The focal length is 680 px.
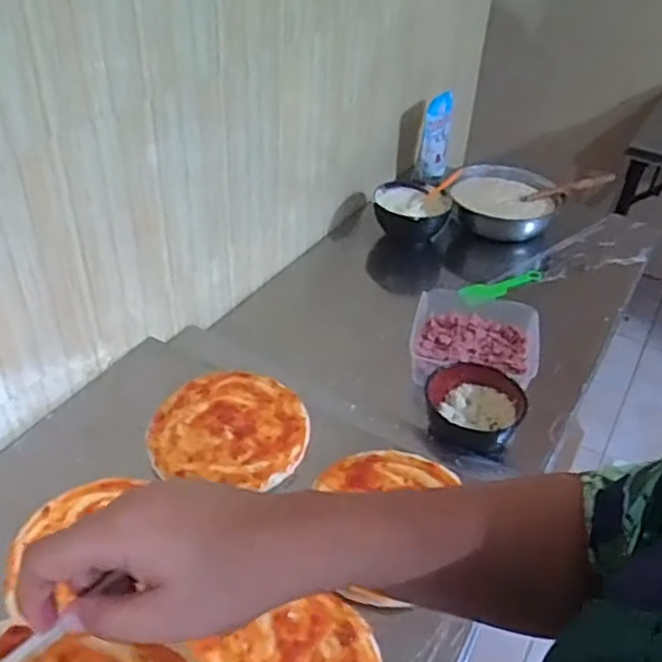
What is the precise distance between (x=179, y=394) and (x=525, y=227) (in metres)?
0.859

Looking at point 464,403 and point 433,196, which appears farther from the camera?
point 433,196

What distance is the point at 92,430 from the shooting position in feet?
3.068

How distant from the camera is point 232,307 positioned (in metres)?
1.237

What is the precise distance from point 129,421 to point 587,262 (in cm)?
98.4

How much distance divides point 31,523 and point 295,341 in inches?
24.16

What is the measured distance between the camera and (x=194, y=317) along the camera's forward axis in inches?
46.03

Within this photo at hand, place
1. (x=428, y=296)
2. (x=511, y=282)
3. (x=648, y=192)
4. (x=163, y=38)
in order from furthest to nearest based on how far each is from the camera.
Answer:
(x=648, y=192) > (x=511, y=282) > (x=428, y=296) > (x=163, y=38)

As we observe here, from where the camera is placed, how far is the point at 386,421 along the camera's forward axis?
38.89 inches

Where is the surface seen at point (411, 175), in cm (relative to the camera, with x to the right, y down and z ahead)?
(20.3, -39.4, 171.1)

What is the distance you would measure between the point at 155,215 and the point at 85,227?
0.441 feet

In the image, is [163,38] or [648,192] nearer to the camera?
[163,38]

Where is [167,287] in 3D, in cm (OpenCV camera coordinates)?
(-25.9, -6.8, 107.5)

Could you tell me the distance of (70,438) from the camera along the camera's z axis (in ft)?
3.014

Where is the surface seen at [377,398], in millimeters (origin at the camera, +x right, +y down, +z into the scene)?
(73, 105, 1064)

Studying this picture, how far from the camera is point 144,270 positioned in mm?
1018

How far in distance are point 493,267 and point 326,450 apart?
0.792 m

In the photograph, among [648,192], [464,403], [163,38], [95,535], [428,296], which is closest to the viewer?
[95,535]

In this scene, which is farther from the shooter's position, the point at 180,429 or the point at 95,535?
the point at 180,429

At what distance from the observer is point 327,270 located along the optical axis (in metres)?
1.463

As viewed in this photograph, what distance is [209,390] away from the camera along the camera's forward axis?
945 mm

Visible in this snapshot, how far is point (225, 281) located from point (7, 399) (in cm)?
44.9

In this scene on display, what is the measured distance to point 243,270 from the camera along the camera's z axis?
4.093 ft
